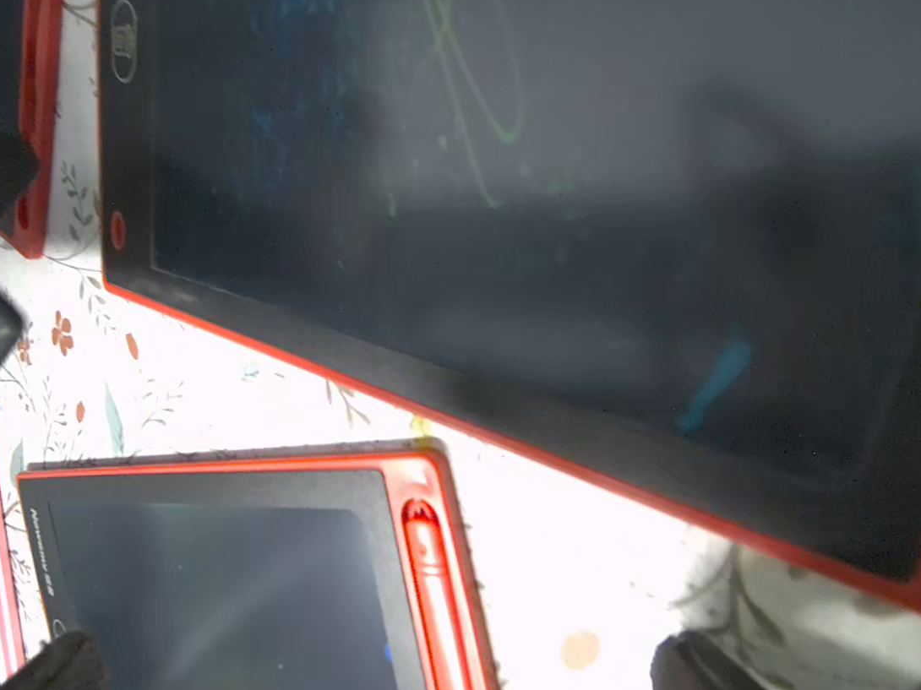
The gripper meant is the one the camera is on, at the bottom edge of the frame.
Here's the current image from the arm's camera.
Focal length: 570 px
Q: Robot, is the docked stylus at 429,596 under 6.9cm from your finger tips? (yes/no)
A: Yes.
